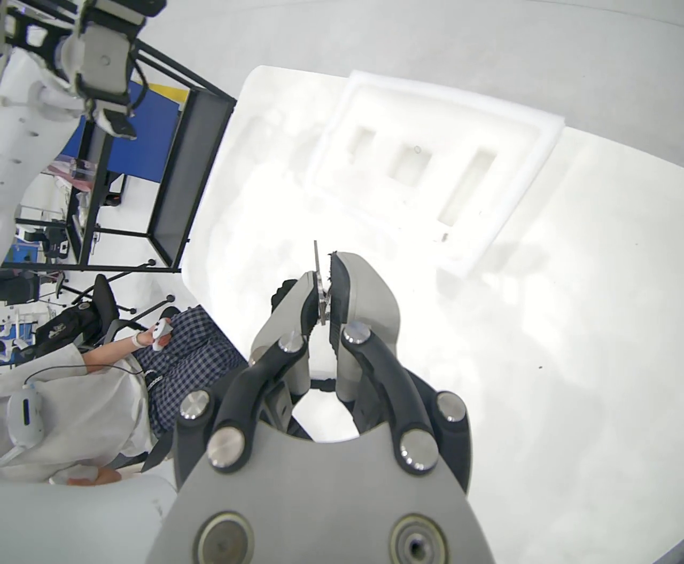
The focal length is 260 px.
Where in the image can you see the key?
(316, 257)

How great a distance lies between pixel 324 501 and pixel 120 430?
1.059m

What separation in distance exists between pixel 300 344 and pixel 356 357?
0.019 meters

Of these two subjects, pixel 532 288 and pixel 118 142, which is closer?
pixel 532 288

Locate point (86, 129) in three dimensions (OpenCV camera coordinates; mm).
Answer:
(-915, -532, 879)

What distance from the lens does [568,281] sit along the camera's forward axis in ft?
0.905

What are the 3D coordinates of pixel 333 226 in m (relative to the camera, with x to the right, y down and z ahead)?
(-0.001, -0.081, 0.453)

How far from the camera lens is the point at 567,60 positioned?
27.46 inches

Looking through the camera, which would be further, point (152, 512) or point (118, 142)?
point (118, 142)

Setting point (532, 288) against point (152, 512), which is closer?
point (532, 288)

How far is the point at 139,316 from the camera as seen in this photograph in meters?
1.762

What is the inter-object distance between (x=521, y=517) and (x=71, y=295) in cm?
302.8

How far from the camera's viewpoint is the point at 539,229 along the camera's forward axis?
0.293 metres

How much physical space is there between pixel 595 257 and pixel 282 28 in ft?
5.927

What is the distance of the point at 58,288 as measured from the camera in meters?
2.059

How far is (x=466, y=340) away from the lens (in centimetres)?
33.3

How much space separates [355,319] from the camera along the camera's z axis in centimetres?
9.9

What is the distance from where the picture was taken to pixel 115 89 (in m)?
0.237
